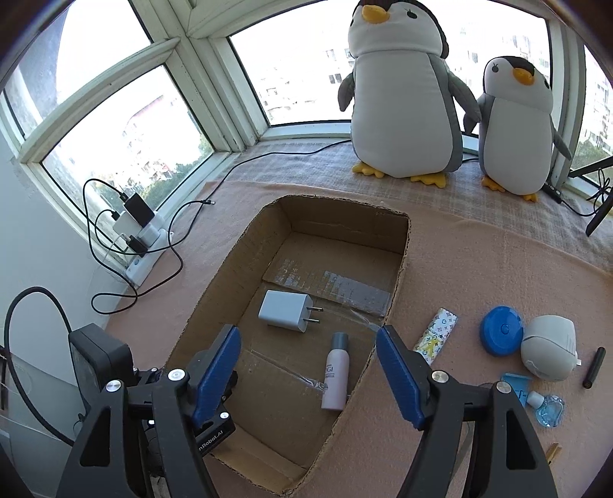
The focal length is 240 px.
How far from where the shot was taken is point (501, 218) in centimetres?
23.6

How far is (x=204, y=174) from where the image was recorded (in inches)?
20.22

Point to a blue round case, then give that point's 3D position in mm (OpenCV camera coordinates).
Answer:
(502, 330), at (182, 60, 160)

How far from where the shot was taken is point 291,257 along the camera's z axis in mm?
289

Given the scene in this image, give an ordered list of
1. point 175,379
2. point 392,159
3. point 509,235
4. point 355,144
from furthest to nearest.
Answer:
point 355,144
point 392,159
point 509,235
point 175,379

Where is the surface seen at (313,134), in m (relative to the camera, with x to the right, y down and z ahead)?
(0.013, -0.292, 0.467)

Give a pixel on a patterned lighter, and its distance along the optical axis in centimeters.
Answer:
(437, 339), 18.4 centimeters

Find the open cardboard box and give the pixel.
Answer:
(215,295)

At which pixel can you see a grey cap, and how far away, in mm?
(341, 341), 203 mm

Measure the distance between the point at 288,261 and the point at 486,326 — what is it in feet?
0.764

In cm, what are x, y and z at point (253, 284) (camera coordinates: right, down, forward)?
(-6.5, 2.2, 27.8)

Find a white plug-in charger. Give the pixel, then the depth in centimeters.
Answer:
(286,316), 22.5 centimeters

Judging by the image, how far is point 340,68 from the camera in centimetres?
33.8

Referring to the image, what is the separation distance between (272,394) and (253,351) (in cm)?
5.3

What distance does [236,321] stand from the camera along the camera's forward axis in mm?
262

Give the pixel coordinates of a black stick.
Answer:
[593, 367]

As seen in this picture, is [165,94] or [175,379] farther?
[165,94]

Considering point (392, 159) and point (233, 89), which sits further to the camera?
point (233, 89)

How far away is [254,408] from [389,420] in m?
0.128

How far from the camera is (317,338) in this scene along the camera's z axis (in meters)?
0.226

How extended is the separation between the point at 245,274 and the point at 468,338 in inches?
9.75

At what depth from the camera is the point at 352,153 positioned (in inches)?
15.86

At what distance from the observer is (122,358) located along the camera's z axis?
101mm
